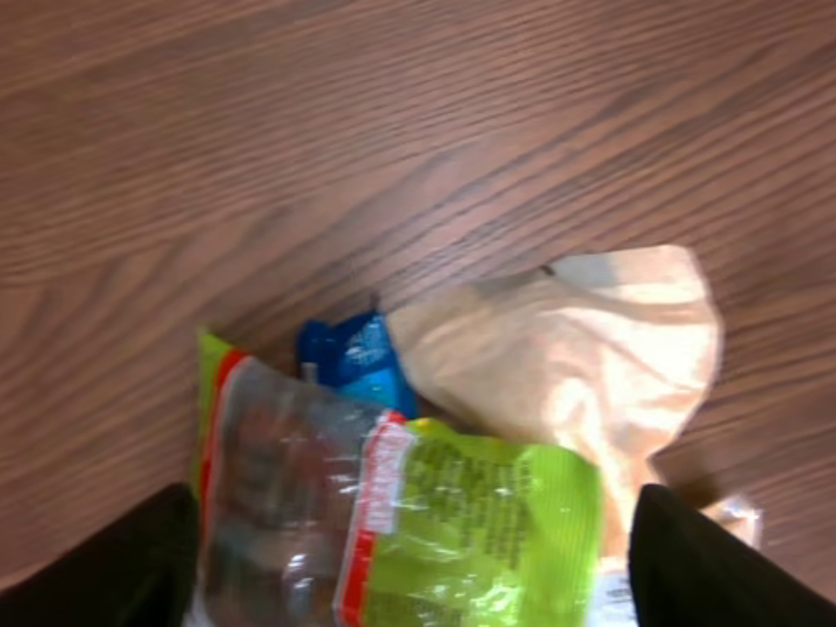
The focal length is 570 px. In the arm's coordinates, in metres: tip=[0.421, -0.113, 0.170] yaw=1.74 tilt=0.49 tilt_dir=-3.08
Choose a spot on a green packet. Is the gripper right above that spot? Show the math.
Green packet: pixel (389, 521)
Spot straight below the gripper: (387, 413)
Offset right in the picture ~ 0.000 m
Offset up in the picture ~ -0.040 m
Picture right, in the arm's axes = (cos(yaw), sin(yaw)) = (cos(1.74), sin(1.74)) = (-0.168, 0.986)
Picture up, in the arm's axes = (-sin(yaw), cos(yaw)) = (-0.986, -0.168)
Move = offset right * picture right + offset up * picture up = 0.000 * (-0.168, 0.986) + (-0.040) * (-0.986, -0.168) = (0.039, 0.007) m
Target = tip + move = (0.421, -0.113) + (0.039, 0.007) = (0.460, -0.106) m
Distance to move = sqrt(0.039**2 + 0.007**2) = 0.040 m
Lined up (within 0.02 m)? 0.040 >= 0.02, so no
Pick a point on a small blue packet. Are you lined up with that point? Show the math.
Small blue packet: pixel (345, 350)
Spot straight below the gripper: (387, 413)
Offset right in the picture ~ -0.018 m
Offset up in the picture ~ 0.022 m
Picture right, in the arm's axes = (cos(yaw), sin(yaw)) = (cos(1.74), sin(1.74)) = (-0.168, 0.986)
Picture up, in the arm's axes = (-sin(yaw), cos(yaw)) = (-0.986, -0.168)
Move = offset right * picture right + offset up * picture up = -0.018 * (-0.168, 0.986) + 0.022 * (-0.986, -0.168) = (-0.019, -0.021) m
Target = tip + move = (0.421, -0.113) + (-0.019, -0.021) = (0.402, -0.134) m
Distance to move = sqrt((-0.019)**2 + (-0.021)**2) = 0.028 m
Lined up (within 0.02 m)? 0.028 >= 0.02, so no
